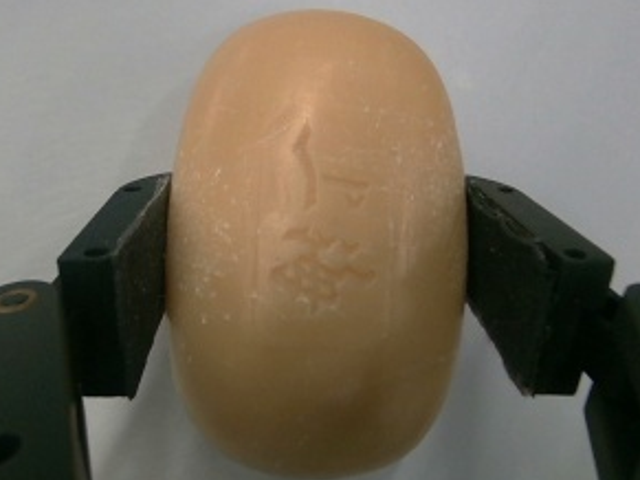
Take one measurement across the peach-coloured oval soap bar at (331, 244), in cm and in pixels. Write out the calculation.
Real size ≈ 5.4 cm
Edges: (168, 244), (465, 244)
Size in pixels = 465 − 168 = 297 px
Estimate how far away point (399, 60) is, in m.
0.088
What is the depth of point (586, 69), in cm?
12.9
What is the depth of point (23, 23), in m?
0.125
